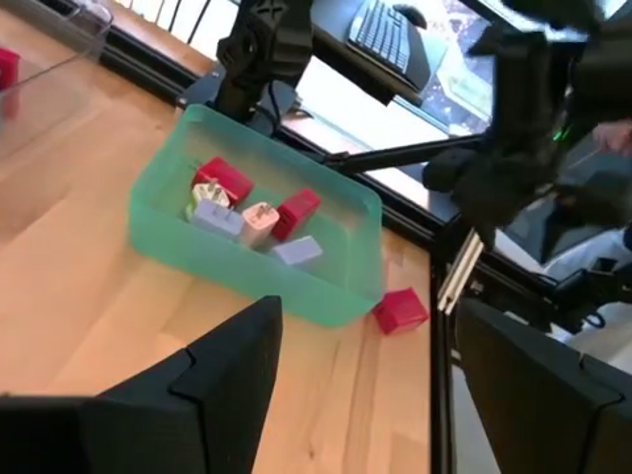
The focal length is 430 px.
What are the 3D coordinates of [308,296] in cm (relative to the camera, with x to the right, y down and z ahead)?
(-0.7, 5.9, 42.1)

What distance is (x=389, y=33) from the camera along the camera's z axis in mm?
1006

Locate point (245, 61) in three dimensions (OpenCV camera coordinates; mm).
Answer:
(-84, -211, 514)

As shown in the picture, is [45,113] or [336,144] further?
[336,144]

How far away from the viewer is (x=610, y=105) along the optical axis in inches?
11.89

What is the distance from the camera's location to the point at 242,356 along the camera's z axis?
0.245ft

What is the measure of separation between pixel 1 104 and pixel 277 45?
0.277 m

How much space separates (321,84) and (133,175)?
51.0 cm

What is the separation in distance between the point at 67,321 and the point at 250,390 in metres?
0.314

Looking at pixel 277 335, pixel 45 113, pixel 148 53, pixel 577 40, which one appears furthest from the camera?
pixel 148 53

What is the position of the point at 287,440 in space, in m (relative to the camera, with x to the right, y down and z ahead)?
(-0.024, 0.171, 0.356)

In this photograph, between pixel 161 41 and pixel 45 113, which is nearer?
pixel 45 113

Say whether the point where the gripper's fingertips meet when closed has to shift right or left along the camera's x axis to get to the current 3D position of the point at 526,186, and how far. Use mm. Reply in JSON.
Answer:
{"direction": "right", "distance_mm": 160}

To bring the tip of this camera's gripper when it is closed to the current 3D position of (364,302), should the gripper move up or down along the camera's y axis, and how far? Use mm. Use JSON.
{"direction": "down", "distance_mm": 43}

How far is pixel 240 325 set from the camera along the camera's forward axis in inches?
3.38

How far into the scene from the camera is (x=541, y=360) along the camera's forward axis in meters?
0.069

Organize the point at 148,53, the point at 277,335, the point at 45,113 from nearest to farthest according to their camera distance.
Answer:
the point at 277,335
the point at 45,113
the point at 148,53

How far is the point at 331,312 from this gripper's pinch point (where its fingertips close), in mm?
328

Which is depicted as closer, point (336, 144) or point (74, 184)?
point (74, 184)

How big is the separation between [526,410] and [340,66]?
908 millimetres

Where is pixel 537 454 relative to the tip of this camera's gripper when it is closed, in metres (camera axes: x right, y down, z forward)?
(0.024, 0.016, -0.040)

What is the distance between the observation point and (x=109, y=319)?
35.2 centimetres

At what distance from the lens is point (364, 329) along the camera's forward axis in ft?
1.575

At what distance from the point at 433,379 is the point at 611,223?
0.838 ft

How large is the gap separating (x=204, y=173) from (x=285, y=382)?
24.2 centimetres

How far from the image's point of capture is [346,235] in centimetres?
56.7

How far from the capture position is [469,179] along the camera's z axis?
368mm
